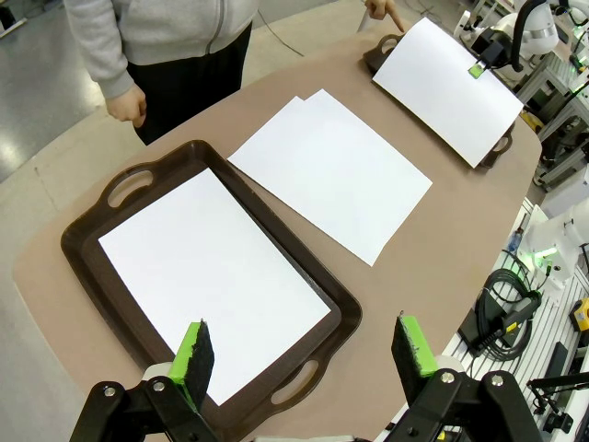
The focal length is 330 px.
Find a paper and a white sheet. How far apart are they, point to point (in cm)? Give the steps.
Paper: at (190, 257), depth: about 46.4 cm
White sheet: at (316, 156), depth: about 58.1 cm
Offset across the image: about 25.3 cm
Depth offset = 58.1 - 46.4 = 11.7 cm
Total distance = sqrt(offset across the image^2 + depth offset^2) = sqrt(25.3^2 + 11.7^2) = 27.9 cm
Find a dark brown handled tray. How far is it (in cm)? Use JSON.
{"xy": [232, 419], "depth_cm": 39.1}
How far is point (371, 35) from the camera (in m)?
0.78
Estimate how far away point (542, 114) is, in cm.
189.6
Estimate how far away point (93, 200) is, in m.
0.47
